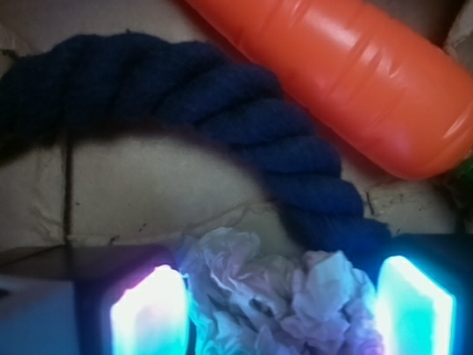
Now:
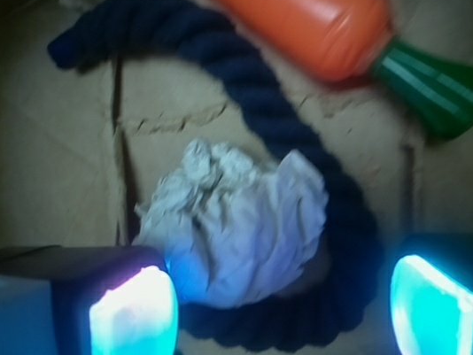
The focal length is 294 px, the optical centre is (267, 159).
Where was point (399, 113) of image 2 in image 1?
[447, 206]
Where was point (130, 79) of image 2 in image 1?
[87, 172]
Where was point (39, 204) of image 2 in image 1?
out of view
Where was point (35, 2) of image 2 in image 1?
out of view
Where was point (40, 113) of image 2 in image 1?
out of view
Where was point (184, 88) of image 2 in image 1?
[182, 184]
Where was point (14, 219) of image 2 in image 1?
out of view
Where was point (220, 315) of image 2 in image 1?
out of view
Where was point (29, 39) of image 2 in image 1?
out of view
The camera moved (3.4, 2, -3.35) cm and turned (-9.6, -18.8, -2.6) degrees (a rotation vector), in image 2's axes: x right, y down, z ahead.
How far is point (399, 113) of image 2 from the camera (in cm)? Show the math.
In image 1: (447, 206)
Lens distortion: too large to triangulate
Depth by eye ≈ 9.9 cm
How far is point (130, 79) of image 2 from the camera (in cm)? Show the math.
In image 1: (87, 172)
Lens distortion: too large to triangulate
Depth by eye ≈ 11.1 cm
